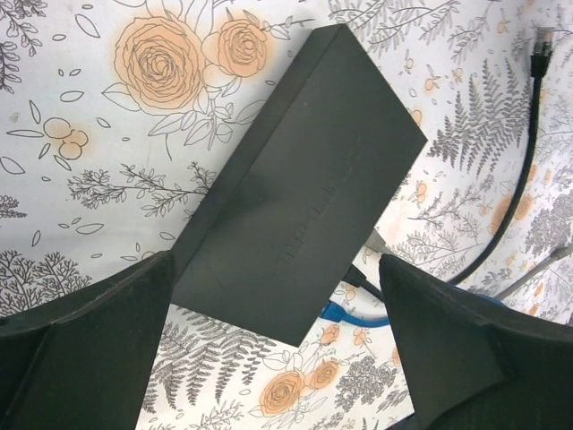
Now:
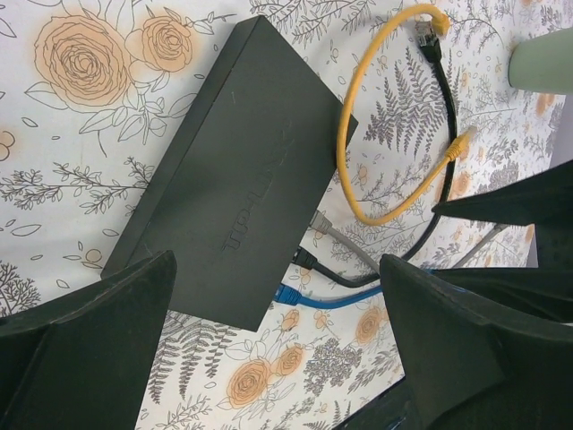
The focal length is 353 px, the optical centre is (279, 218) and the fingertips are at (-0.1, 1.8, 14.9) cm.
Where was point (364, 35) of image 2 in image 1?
[442, 45]
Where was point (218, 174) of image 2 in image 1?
[281, 186]
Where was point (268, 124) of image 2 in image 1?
[336, 137]
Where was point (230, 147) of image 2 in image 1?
[297, 159]
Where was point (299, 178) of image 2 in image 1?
[361, 195]
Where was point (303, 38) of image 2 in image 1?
[379, 47]
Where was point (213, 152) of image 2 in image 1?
[279, 164]
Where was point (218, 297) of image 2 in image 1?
[266, 310]
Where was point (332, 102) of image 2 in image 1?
[402, 115]
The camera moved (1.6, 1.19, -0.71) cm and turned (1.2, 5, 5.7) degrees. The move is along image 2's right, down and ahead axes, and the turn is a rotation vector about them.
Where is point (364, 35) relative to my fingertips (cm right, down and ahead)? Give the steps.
In image 1: (442, 45)
Lens distortion: small
With the camera's turn undone = (442, 45) rotated by (-1.2, -5, -5.7) degrees = (388, 46)
Parallax in x = 388 − 364 = 24 px
Pixels from centre = 388 − 279 = 109 px
Depth = (focal length × move right − pixels from centre × move ahead) / parallax = (353 × 1.6 − 109 × (-0.71)) / 24 = (564.8 − (-77.39)) / 24 = 642.19 / 24 = 26.8 cm
Right of the camera ≈ 6.5 cm
Down from the camera ≈ -14.1 cm
From the fingertips = (right, down, depth) − fingertips = (6.5, -14.1, 26.8) − (-0.1, 1.8, 14.9) = (6.6, -15.9, 11.9) cm
Between the fingers? no
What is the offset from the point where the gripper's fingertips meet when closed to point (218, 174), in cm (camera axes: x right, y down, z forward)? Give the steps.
In image 1: (281, 186)
Lens distortion: small
With the camera's turn undone = (281, 186) rotated by (-1.2, -5, -5.7) degrees = (247, 195)
Parallax in x = 247 − 218 = 29 px
Pixels from centre = 247 − 279 = -32 px
Depth = (focal length × move right − pixels from centre × move ahead) / parallax = (353 × 1.6 − (-32) × (-0.71)) / 29 = (564.8 − 22.72) / 29 = 542.08 / 29 = 18.7 cm
Right of the camera = (x − centre x) × depth / focal length = (218 − 279) × 18.7 / 353 = -3.2 cm
Down from the camera = (y − centre y) × depth / focal length = (174 − 218) × 18.7 / 353 = -2.3 cm
From the fingertips = (right, down, depth) − fingertips = (-3.2, -2.3, 18.7) − (-0.1, 1.8, 14.9) = (-3.1, -4.1, 3.8) cm
Between the fingers? no
